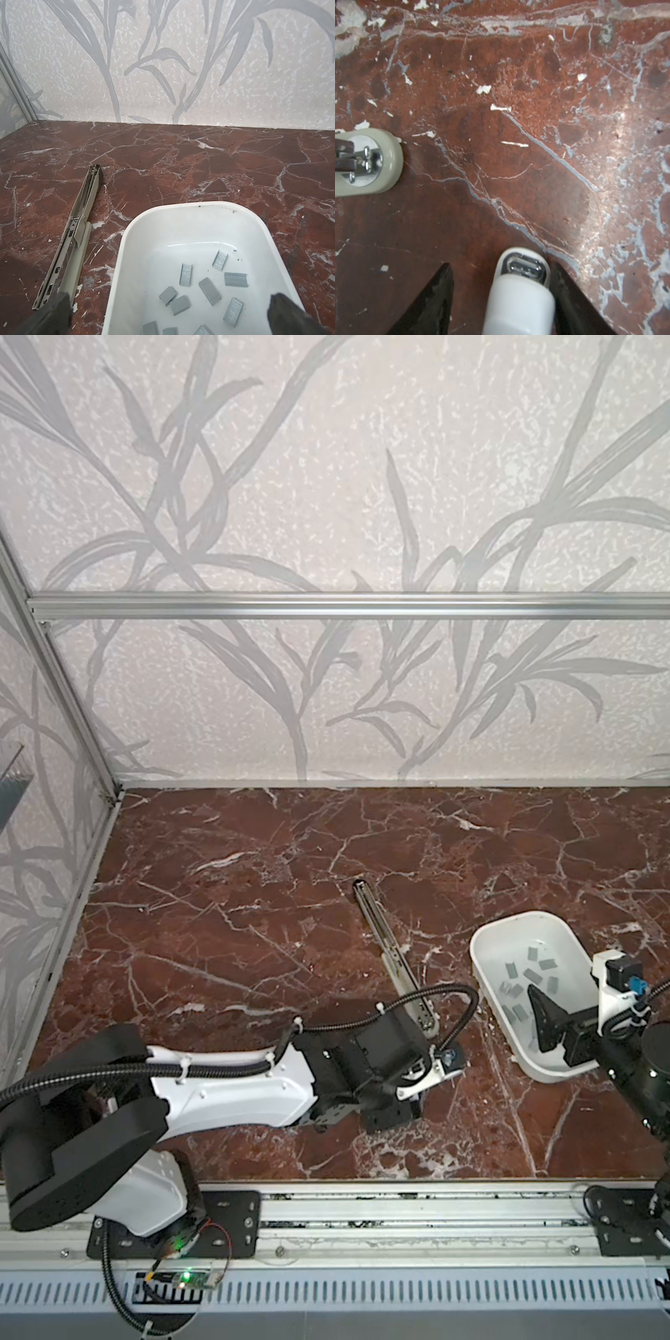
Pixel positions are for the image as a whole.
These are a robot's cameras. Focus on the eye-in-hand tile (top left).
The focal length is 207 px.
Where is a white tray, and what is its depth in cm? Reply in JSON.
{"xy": [123, 253], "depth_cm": 22.4}
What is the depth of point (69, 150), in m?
0.567
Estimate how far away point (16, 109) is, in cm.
77.7
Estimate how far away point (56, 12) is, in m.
0.570
